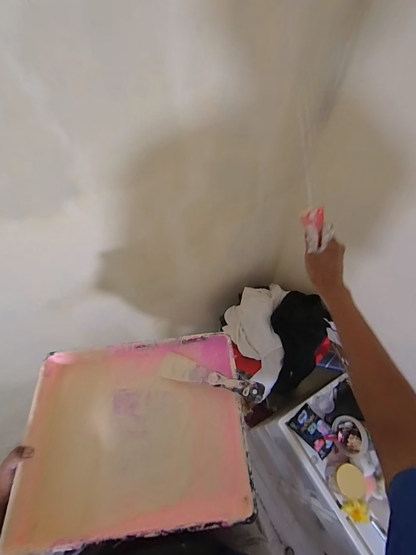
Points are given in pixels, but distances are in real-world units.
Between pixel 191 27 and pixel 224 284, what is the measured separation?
0.926 m

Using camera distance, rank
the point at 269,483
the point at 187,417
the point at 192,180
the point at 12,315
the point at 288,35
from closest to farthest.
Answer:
1. the point at 187,417
2. the point at 288,35
3. the point at 192,180
4. the point at 12,315
5. the point at 269,483

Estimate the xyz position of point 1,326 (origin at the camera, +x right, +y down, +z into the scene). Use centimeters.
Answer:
(-61.1, 14.3, 78.8)

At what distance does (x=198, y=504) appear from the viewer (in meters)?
0.402

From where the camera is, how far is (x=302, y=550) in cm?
161.4

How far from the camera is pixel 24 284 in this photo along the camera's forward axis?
0.776 meters

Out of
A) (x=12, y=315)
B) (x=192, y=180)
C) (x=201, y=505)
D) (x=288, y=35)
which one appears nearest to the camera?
(x=201, y=505)

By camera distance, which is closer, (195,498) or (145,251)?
(195,498)

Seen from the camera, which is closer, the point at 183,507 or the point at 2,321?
the point at 183,507

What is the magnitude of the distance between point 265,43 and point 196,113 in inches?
6.91

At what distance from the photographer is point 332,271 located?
447 millimetres

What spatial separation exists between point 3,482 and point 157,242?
0.666m

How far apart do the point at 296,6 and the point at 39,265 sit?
0.847m

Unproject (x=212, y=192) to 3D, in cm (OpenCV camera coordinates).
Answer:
(1.3, -25.1, 79.2)

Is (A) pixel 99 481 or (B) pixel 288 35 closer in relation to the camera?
(A) pixel 99 481

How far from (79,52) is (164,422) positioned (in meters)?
0.649

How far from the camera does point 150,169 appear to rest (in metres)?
0.650

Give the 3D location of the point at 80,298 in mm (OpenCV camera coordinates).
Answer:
(-443, 75, 930)

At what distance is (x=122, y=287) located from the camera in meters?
1.010

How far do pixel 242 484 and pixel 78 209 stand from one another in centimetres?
67.9

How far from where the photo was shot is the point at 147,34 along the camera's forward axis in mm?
457

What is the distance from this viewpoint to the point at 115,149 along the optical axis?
58.9cm

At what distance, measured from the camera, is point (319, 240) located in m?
0.470
